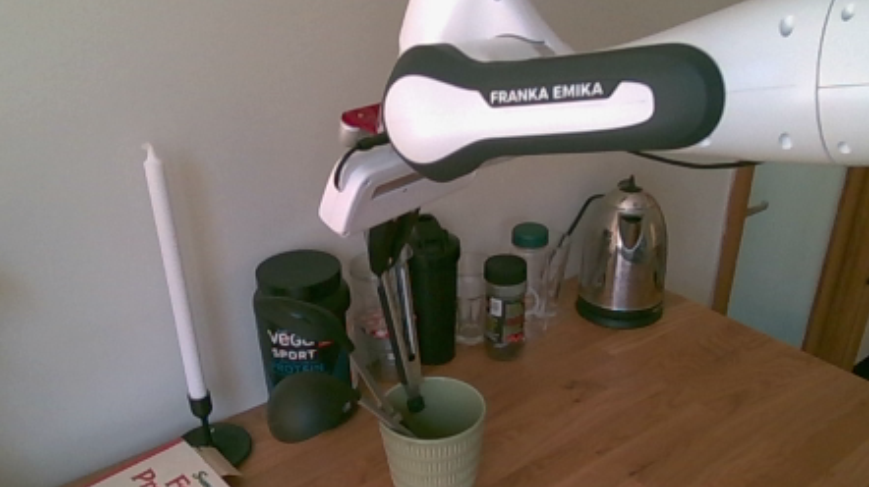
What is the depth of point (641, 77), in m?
0.465
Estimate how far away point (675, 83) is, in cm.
45.6
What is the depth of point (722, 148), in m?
0.481
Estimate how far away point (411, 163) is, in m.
0.590
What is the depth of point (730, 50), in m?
0.452
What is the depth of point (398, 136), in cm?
58.1
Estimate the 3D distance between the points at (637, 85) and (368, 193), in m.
0.306
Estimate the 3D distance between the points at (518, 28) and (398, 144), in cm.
13.8
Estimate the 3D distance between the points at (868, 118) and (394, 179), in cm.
41.7
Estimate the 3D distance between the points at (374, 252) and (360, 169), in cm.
16.0
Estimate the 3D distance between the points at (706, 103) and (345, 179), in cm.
34.0
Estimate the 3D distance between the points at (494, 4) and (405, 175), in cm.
18.7
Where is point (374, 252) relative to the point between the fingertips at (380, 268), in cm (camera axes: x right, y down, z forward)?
-0.5, -1.5, -2.5
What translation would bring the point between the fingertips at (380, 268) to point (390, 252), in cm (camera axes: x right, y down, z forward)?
1.3, -1.5, -3.1
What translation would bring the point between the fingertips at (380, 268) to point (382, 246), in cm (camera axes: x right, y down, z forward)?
0.5, -2.0, -4.2
